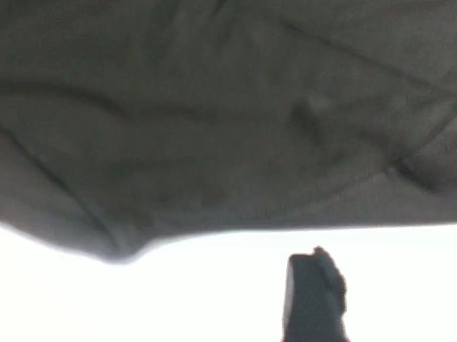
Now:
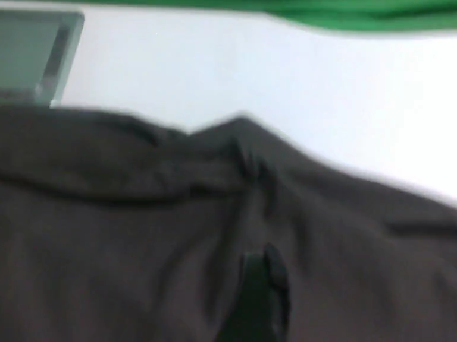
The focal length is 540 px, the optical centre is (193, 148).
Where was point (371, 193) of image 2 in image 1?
out of view
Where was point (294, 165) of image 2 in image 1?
out of view
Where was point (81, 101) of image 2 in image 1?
out of view
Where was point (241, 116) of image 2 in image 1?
out of view
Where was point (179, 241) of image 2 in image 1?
out of view
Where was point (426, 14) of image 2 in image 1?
out of view
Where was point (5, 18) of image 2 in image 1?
out of view
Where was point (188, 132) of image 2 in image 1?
out of view
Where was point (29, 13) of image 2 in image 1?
out of view
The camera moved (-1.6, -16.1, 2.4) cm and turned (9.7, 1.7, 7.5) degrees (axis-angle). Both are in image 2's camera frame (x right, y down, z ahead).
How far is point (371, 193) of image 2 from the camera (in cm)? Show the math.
Match in image 1: out of view, so can't triangulate
Estimated depth ≈ 38.5 cm
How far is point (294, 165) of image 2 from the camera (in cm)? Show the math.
Match in image 1: out of view, so can't triangulate
Estimated depth ≈ 39.7 cm
